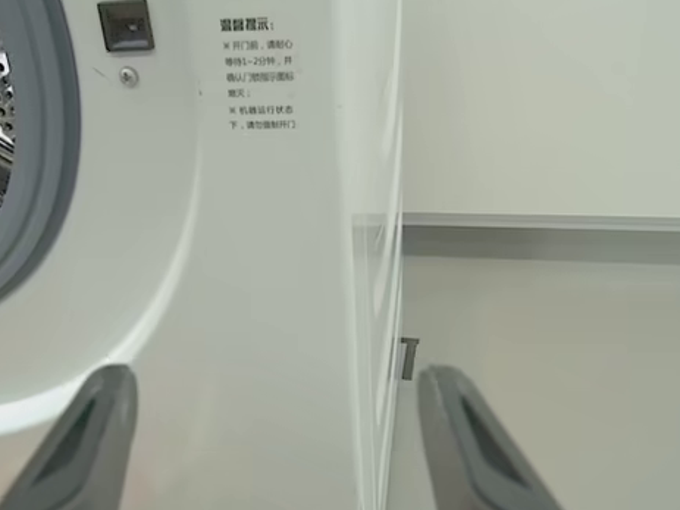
- I'd like to know the distance between pixel (243, 213) and pixel (223, 476). Give it in centimeters.
- About 16.7 centimeters.
- I want to know how far pixel (573, 133) is from pixel (660, 363). Give it in centimeters.
- About 28.0 centimeters.
- So how far away from us is pixel (570, 219) in this picture, in centimeters?
- About 94.6 centimeters.
- Report the depth value at pixel (223, 476). Give it in centimeters.
- About 39.9 centimeters.
- What's the range from the camera to pixel (243, 213), in centimeters?
- About 32.1 centimeters.
- What distance is there between pixel (570, 219) and pixel (566, 291), in centimeters?
- About 8.8 centimeters.
